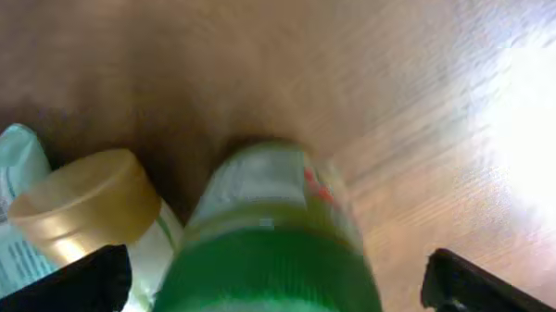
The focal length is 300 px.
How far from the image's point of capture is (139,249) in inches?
4.49

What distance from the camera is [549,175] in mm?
138

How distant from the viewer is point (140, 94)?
13.0cm

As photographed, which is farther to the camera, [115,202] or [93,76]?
[93,76]

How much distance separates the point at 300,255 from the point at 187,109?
0.275ft

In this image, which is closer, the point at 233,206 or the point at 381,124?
the point at 233,206

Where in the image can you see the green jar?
[270, 239]

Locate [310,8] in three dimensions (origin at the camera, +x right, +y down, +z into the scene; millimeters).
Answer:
(12, -55, 113)

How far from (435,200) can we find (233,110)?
4.13 inches

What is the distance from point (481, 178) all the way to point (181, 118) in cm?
14.0

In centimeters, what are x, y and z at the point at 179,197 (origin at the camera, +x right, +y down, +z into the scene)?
(-5.0, 2.1, 15.1)

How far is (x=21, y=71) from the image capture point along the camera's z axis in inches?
5.05

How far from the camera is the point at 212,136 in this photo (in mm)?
136

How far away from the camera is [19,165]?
0.13 metres

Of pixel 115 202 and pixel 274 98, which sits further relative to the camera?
pixel 274 98

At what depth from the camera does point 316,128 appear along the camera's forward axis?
13.3 centimetres

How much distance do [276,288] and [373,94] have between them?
0.09 metres

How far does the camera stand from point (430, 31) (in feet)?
0.38
